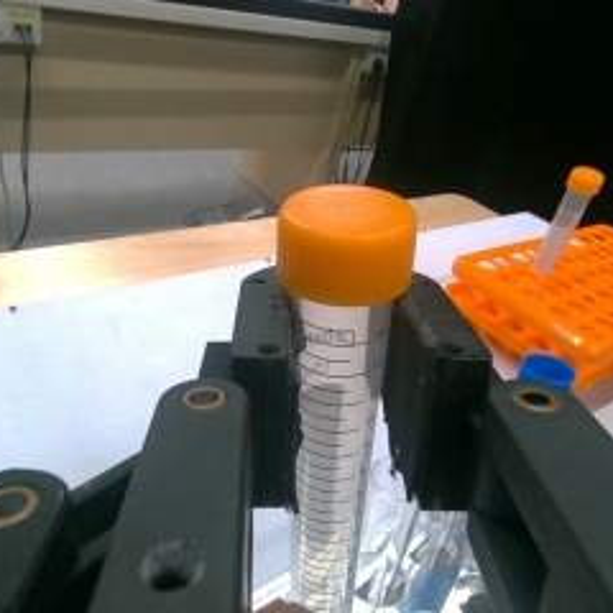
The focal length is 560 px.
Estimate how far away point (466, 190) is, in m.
1.487
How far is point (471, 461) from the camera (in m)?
0.081
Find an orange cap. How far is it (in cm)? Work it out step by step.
Pixel: (348, 223)
Opposite edges: (279, 245), (412, 245)
Span in pixels = 412 - 279 = 133 px
Physical span ≈ 2.2 cm
Distance from the camera = focal length * physical span / span in pixels = 560 * 2.2 / 133 = 9.3 cm
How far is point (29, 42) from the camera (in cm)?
128.8
